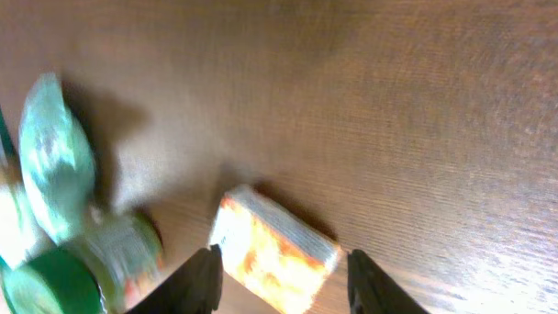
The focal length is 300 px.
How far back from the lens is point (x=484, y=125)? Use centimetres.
14.5 cm
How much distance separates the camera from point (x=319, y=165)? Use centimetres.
18.2 cm
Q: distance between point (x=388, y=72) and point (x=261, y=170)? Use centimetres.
9.7 cm
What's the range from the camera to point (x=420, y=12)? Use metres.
0.143 m
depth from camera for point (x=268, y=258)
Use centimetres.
17.7 cm
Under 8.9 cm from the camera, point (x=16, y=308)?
No
